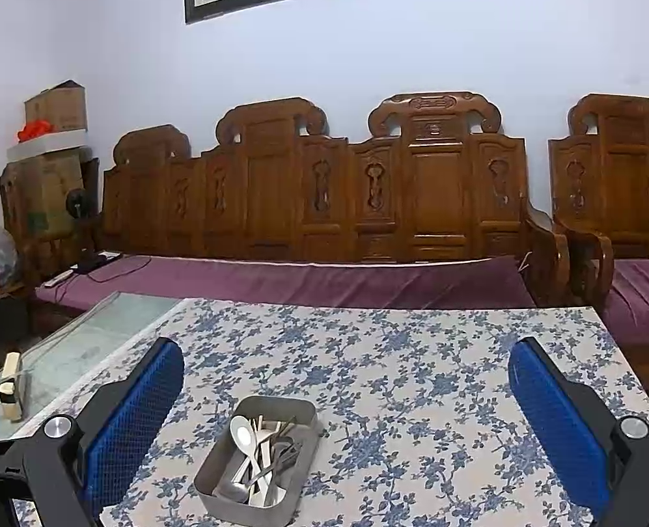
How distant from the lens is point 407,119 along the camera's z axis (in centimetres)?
147.3

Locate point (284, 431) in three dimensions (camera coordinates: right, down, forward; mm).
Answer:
(-65, 263, 589)

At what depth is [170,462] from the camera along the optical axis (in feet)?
1.73

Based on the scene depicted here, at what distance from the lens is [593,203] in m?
1.29

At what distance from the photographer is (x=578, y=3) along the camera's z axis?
1.11 metres

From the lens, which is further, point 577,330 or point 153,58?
point 153,58

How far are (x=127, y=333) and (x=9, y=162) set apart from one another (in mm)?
1709

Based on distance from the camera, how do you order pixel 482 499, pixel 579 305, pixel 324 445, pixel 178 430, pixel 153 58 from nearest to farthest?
pixel 482 499, pixel 324 445, pixel 178 430, pixel 579 305, pixel 153 58

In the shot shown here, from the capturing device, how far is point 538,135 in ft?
4.43

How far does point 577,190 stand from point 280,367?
1280mm

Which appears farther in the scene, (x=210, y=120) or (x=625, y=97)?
(x=210, y=120)

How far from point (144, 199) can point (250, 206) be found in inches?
25.34

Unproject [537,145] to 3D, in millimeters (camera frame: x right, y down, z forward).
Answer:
(834, -453, 1365)

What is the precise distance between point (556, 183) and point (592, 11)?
0.76 m

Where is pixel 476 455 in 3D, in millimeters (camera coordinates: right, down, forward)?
(209, 275, 490)

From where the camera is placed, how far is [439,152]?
1.46 m

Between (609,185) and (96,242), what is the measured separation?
8.257 feet

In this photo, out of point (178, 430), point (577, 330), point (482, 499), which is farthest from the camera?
point (577, 330)

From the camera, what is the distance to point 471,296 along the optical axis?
1184mm

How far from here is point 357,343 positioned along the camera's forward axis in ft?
2.71

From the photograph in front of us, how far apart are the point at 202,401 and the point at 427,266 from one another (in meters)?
1.00

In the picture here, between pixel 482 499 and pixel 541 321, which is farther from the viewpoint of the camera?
pixel 541 321

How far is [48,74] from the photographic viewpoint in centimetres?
197.1
